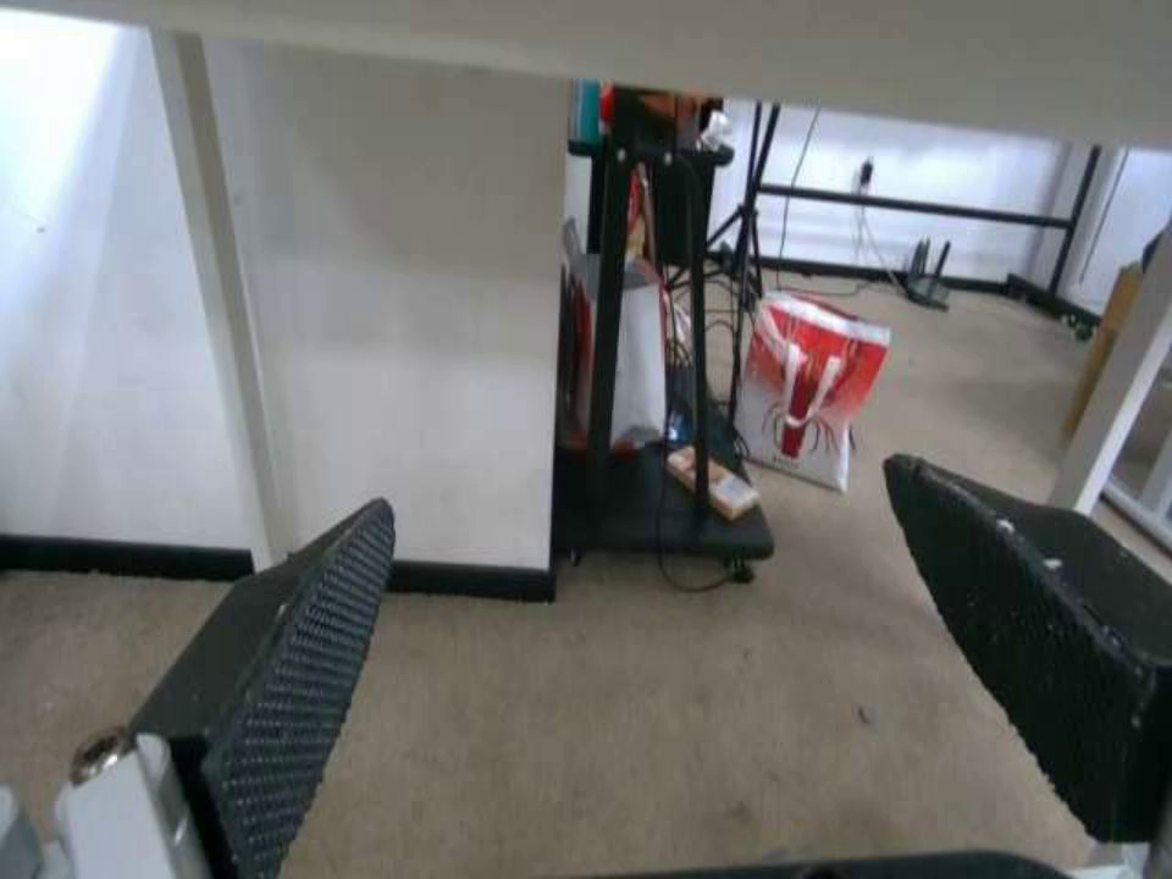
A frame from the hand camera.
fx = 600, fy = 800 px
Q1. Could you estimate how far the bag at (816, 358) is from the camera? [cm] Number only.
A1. 130.7

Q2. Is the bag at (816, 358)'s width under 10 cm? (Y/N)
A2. N.

